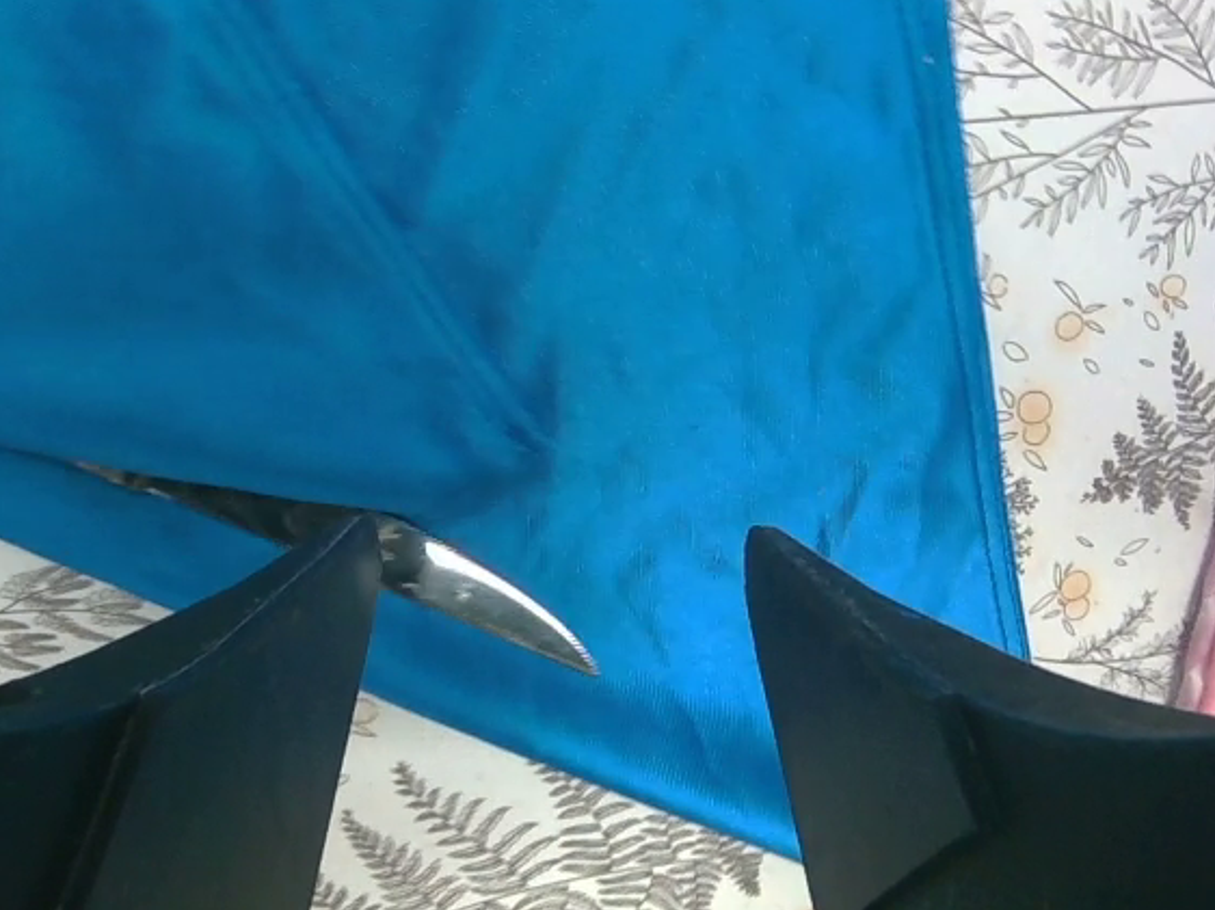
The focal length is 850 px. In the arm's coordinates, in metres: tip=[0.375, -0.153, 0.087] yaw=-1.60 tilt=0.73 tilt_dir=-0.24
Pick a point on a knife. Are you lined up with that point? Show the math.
Knife: at (426, 573)
Going straight down, the gripper lands at: (513, 470)
Error right in the image: about -0.021 m
Error up in the image: about -0.026 m
Image right, in the arm's axes = (cos(yaw), sin(yaw)) = (cos(-1.60), sin(-1.60)) = (-0.029, -1.000)
Image up, in the arm's axes = (-sin(yaw), cos(yaw)) = (1.000, -0.029)
Move = error right * image right + error up * image up = -0.021 * (-0.029, -1.000) + (-0.026) * (1.000, -0.029) = (-0.025, 0.022) m
Goal = tip + move = (0.375, -0.153) + (-0.025, 0.022) = (0.350, -0.131) m
Length of the move = sqrt((-0.025)^2 + 0.022^2) = 0.033 m
Lined up (within 0.02 m)? 0.033 >= 0.02, so no
